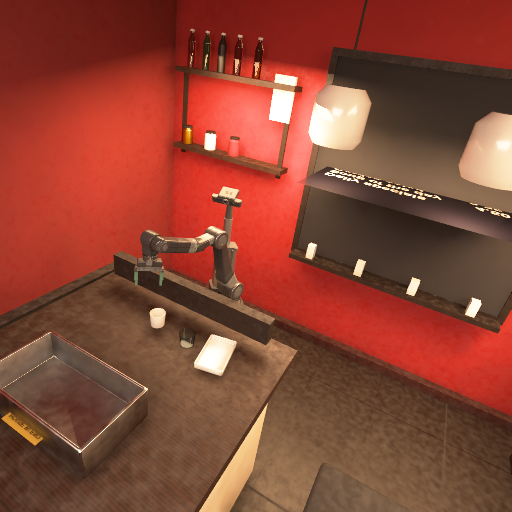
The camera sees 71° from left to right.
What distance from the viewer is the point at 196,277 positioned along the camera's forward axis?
13.263 ft

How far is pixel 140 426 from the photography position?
1356mm

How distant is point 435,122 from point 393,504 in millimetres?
2203

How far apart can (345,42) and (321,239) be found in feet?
4.81

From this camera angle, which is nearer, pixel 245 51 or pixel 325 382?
pixel 245 51

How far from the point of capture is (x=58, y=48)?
2261mm

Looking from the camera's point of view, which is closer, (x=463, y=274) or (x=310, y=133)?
(x=310, y=133)

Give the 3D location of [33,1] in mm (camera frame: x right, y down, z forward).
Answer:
(-1283, -1467, 2053)

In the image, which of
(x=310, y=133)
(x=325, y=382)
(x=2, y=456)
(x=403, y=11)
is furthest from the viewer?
(x=325, y=382)

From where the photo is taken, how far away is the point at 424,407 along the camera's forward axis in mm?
2994

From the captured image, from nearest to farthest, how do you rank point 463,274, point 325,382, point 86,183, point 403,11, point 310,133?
1. point 310,133
2. point 403,11
3. point 463,274
4. point 86,183
5. point 325,382

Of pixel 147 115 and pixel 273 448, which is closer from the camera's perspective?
pixel 273 448

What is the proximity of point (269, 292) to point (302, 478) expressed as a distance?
5.581ft

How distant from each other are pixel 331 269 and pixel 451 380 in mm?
1423

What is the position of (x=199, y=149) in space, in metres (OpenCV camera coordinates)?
(-0.505, -0.952, 3.185)

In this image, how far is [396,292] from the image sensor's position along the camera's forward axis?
276.8 cm

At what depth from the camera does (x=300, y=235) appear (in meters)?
3.13

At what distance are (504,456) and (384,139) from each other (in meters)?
2.54

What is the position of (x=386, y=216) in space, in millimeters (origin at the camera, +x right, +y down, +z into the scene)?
(997, -302, 2721)

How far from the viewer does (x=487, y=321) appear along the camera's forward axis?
257.5 cm

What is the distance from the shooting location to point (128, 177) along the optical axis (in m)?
3.15

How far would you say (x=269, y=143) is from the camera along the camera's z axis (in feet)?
9.99

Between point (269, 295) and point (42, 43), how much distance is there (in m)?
2.67
